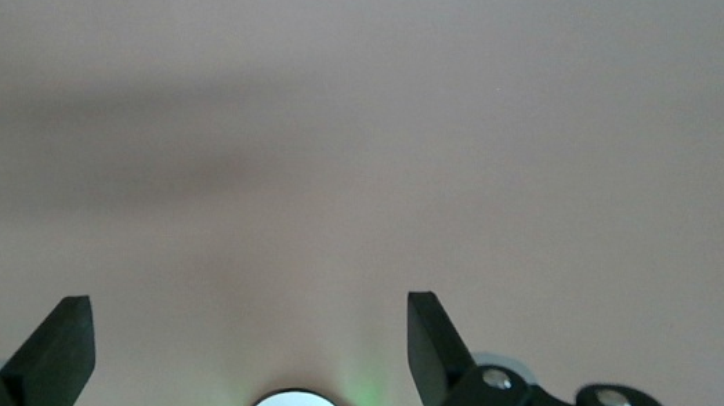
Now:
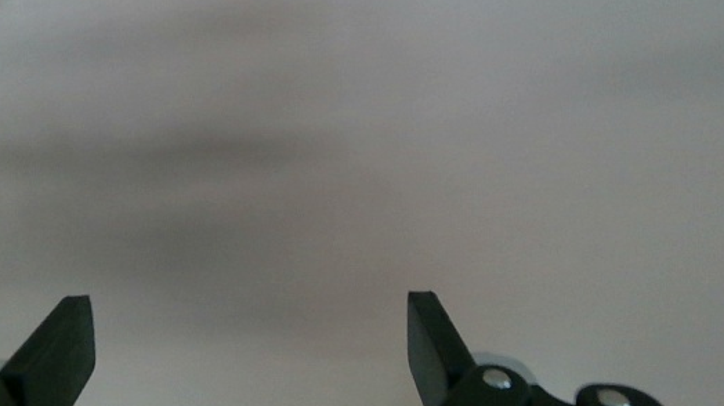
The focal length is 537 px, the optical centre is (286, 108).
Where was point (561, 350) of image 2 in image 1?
[330, 222]
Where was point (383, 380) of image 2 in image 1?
[206, 248]
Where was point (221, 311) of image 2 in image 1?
[86, 191]
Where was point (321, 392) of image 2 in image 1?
[160, 259]
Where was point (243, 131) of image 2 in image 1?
[105, 51]
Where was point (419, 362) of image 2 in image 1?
on the gripper
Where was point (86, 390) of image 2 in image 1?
out of view
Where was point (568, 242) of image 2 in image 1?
[330, 139]
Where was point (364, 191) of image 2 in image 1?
[189, 98]
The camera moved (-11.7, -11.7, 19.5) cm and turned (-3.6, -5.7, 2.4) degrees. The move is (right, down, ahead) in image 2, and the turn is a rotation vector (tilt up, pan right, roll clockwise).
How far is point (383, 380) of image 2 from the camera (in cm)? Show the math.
Same point in image 1: (206, 248)
Lens distortion: small
Corrected for the turn = (206, 248) rotated by (3.6, 5.7, -2.4) degrees = (266, 213)
Disparity in y = 213 - 380 = -167 px
Pixels from centre = 213 - 108 = 105 px
Depth = (focal length · move down - pixels from centre · move ahead) / disparity = (537 · (-11.7) - 105 · 19.5) / (-167) = (-6282.9 - 2047.5) / (-167) = -8330.4 / (-167) = 49.9 cm
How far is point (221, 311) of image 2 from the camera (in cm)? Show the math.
Same point in image 1: (86, 191)
Lens distortion: small
Corrected for the turn = (86, 191) rotated by (3.6, 5.7, -2.4) degrees = (149, 162)
Disparity in y = 162 - 311 = -149 px
Pixels from centre = 162 - 108 = 54 px
Depth = (focal length · move down - pixels from centre · move ahead) / disparity = (537 · (-11.7) - 54 · 19.5) / (-149) = (-6282.9 - 1053) / (-149) = -7335.9 / (-149) = 49.2 cm
